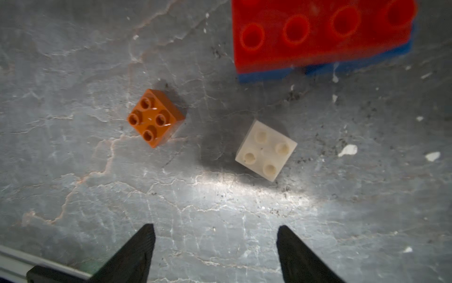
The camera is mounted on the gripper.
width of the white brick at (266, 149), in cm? Approximately 3.2 cm.
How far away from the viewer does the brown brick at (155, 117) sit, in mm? Somewhere near 118 mm.
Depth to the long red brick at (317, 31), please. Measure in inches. Maybe 2.4 in.
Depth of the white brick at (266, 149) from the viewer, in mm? Approximately 107 mm.
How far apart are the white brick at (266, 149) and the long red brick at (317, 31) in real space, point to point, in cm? Somewhere around 6.4 cm.
